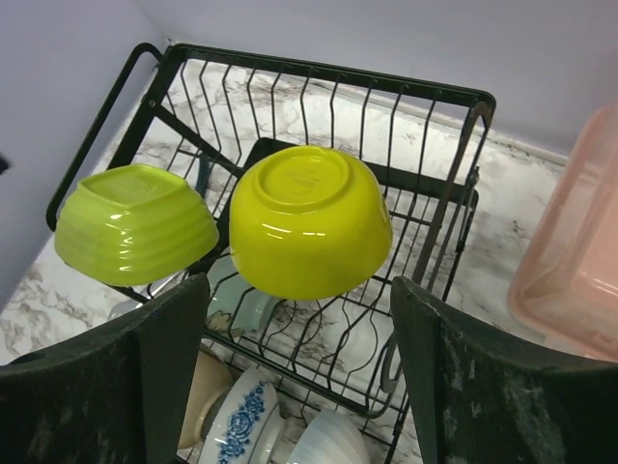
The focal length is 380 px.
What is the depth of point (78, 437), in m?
0.069
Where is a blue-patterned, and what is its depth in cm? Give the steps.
Pixel: (241, 422)
Edge pixels: (230, 417), (253, 427)
Size in the image = sqrt((253 - 230)**2 + (427 - 417)**2) = 25 px
True size ~ 2.4 cm
Distance from the camera = focal length * true size / size in the image = 380 * 2.4 / 25 = 36.5 cm
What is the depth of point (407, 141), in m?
0.506
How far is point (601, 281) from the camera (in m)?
0.220
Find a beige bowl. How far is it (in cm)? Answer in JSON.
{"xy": [213, 381], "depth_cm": 40.0}
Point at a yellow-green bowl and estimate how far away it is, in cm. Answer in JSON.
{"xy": [312, 232], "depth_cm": 20.8}
